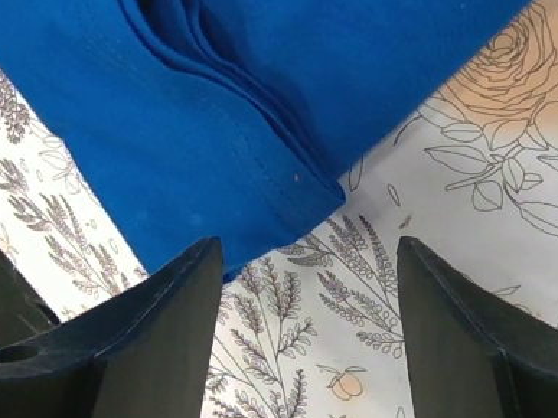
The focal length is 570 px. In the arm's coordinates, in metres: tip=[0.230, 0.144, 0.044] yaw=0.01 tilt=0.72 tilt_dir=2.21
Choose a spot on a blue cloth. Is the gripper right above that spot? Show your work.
Blue cloth: at (221, 6)
Going straight down, the gripper lands at: (359, 209)
Gap right in the image: about -0.041 m
Gap up in the image: about 0.060 m
Image right, in the arm's axes = (cos(yaw), sin(yaw)) = (cos(0.01), sin(0.01)) = (1.000, 0.010)
Image up, in the arm's axes = (-sin(yaw), cos(yaw)) = (-0.010, 1.000)
Move = gap right * image right + gap up * image up = -0.041 * (1.000, 0.010) + 0.060 * (-0.010, 1.000) = (-0.042, 0.060) m
New position = tip + move = (0.230, 0.144) + (-0.042, 0.060) = (0.188, 0.204) m
Distance to move = sqrt((-0.042)^2 + 0.060^2) = 0.073 m
Lined up (within 0.02 m)? 0.073 >= 0.02, so no
